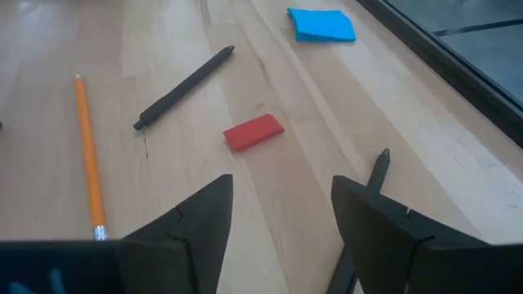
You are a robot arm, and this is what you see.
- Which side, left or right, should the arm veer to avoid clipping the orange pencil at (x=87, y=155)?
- Right
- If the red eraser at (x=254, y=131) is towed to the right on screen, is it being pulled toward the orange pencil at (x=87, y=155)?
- No
